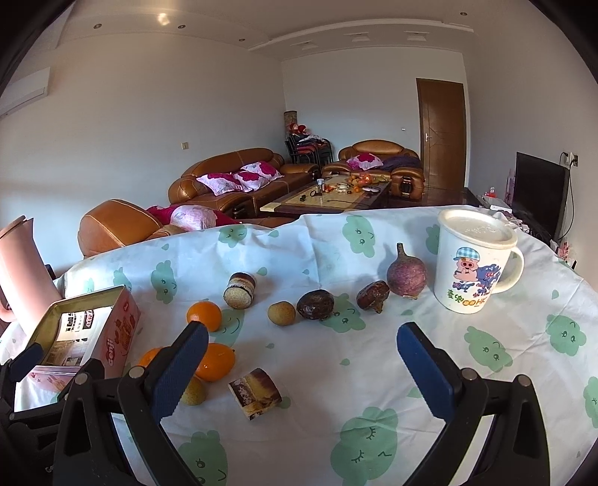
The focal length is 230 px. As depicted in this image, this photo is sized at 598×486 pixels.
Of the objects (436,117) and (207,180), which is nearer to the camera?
(207,180)

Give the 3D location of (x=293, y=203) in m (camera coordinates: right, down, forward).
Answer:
(-0.062, -0.413, 1.711)

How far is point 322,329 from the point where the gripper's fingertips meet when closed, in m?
0.104

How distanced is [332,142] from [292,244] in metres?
4.253

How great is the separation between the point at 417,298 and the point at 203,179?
99.06 inches

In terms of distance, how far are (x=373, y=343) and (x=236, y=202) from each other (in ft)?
6.808

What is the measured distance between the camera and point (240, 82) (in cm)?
279.0

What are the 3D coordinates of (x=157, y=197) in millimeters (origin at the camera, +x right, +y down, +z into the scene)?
(-1635, -680, 2188)

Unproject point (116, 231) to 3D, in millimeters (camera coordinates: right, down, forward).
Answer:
(-961, -138, 905)

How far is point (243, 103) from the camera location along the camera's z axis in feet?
9.812

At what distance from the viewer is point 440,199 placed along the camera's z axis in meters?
3.072

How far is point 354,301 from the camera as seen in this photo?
259 millimetres

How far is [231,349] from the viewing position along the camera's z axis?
0.188 metres

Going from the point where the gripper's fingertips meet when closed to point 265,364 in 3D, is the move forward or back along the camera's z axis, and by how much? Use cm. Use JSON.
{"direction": "forward", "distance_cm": 6.2}

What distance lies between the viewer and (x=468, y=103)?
2.501 metres

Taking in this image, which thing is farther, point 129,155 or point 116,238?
point 129,155

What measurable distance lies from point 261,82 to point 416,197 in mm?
3285

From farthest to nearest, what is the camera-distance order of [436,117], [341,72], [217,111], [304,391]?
[341,72] > [436,117] > [217,111] > [304,391]

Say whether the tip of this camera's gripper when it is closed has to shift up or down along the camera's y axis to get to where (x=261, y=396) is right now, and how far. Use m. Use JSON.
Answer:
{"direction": "down", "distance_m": 0.061}

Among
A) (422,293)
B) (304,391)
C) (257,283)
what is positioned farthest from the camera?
(257,283)

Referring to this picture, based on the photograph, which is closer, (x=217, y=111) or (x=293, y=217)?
(x=293, y=217)

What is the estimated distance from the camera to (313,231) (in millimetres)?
306

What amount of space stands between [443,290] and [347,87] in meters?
4.447

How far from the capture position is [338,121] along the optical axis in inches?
144.69

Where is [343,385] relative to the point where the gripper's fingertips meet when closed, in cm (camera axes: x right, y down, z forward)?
(3.3, 6.7, 3.5)

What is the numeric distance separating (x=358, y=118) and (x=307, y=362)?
171.20 inches

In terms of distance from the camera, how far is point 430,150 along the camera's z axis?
3.285 m
